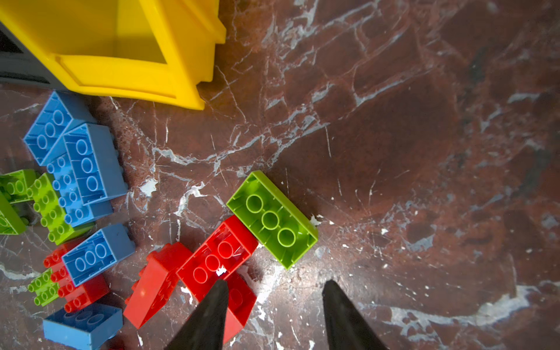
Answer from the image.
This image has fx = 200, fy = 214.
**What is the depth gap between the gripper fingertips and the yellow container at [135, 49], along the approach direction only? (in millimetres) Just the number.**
141

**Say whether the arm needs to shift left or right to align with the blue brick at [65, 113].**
left

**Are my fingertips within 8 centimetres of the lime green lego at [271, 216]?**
yes

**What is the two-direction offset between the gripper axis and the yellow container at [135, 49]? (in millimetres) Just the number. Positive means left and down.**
125, -104

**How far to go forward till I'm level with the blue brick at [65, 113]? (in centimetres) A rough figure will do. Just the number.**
12

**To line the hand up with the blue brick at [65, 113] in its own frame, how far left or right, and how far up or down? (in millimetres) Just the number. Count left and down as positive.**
194, -55

